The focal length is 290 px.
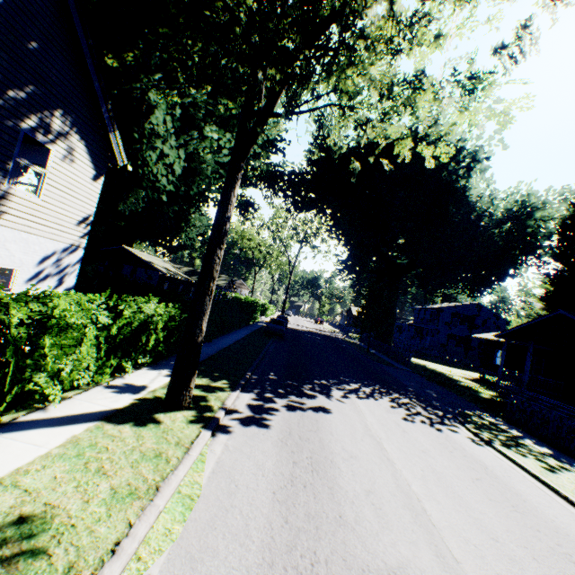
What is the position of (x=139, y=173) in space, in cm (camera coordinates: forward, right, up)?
(1498, -770, 592)

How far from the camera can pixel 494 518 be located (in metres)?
5.61

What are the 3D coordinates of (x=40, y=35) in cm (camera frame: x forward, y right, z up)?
(721, -619, 632)

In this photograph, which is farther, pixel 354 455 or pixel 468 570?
pixel 354 455

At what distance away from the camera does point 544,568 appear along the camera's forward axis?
4.57m

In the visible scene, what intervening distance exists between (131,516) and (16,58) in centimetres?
994

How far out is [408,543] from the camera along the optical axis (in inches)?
175

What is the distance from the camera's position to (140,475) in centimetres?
443

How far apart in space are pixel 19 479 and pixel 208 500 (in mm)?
2544

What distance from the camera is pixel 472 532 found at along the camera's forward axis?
199 inches

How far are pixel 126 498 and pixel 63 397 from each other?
3.62 m

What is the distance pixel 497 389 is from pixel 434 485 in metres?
21.3

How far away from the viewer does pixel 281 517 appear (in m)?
4.37

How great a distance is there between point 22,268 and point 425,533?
1127cm

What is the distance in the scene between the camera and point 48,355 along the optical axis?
5695mm

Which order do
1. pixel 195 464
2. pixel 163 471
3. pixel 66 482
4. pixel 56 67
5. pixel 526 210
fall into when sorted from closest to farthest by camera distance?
pixel 66 482
pixel 163 471
pixel 195 464
pixel 56 67
pixel 526 210

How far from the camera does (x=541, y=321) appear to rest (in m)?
19.8

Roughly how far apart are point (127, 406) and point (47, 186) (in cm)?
671

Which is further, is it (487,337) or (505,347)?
(487,337)

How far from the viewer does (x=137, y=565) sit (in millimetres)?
3189

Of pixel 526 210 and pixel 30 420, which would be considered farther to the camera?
pixel 526 210

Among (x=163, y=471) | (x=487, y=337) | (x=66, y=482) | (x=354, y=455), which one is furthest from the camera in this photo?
(x=487, y=337)

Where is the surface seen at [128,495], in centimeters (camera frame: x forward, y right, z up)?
(399, -221, -289)
